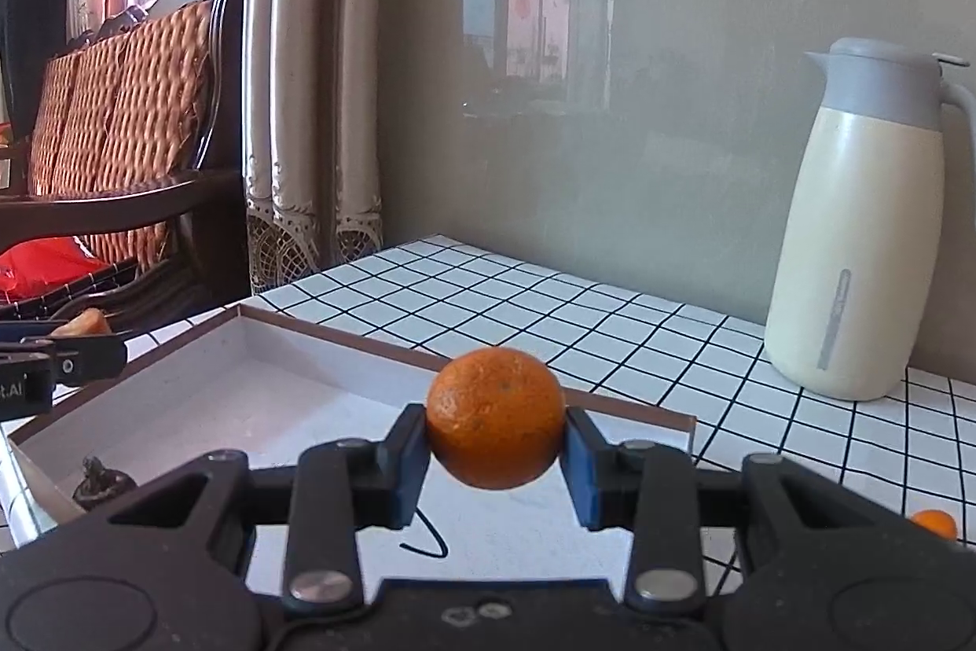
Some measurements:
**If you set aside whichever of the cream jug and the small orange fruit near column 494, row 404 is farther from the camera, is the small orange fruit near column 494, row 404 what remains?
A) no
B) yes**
B)

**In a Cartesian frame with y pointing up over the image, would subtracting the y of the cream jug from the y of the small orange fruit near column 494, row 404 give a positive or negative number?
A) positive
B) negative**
B)

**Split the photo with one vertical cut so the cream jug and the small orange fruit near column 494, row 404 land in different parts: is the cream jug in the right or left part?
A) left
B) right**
B)

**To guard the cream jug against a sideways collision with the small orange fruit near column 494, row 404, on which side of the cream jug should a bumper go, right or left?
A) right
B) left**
B)

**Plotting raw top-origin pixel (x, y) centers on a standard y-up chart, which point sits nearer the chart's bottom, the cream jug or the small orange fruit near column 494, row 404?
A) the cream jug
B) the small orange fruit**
A)

